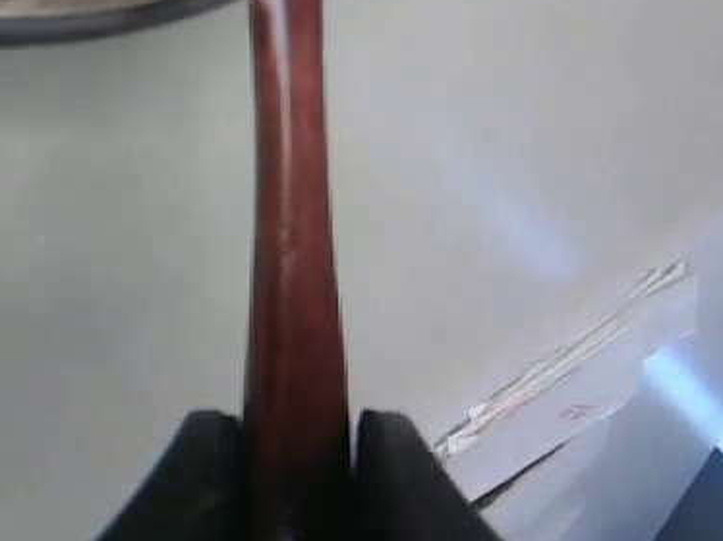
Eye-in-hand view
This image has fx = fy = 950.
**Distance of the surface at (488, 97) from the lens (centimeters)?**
Along the camera's viewing axis, the surface at (488, 97) is 31 centimeters out.

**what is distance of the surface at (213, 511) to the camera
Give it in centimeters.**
The depth of the surface at (213, 511) is 9 centimeters.

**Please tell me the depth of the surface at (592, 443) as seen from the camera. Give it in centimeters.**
The range from the camera to the surface at (592, 443) is 76 centimeters.

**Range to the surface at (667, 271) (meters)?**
The estimated depth of the surface at (667, 271) from the camera is 0.56 meters.

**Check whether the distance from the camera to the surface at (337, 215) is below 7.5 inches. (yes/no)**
No.

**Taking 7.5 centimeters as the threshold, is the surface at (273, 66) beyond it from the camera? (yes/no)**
Yes.

